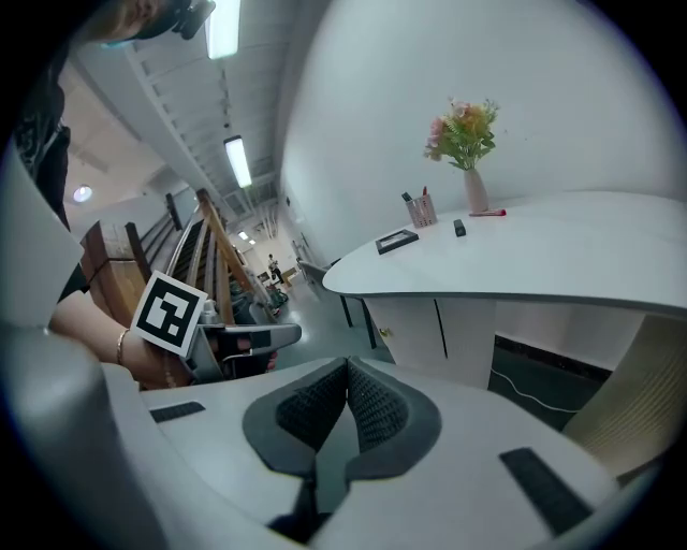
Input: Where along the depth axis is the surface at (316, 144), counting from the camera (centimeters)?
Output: Approximately 122.3cm.
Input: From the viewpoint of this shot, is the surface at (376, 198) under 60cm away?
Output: no
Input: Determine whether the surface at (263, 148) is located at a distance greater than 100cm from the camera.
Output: yes
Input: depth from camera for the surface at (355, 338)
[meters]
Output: Its depth is about 1.418m.
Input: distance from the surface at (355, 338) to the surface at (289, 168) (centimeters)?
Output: roughly 244.8cm
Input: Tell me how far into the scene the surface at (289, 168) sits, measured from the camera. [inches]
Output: 81.8in, roughly.
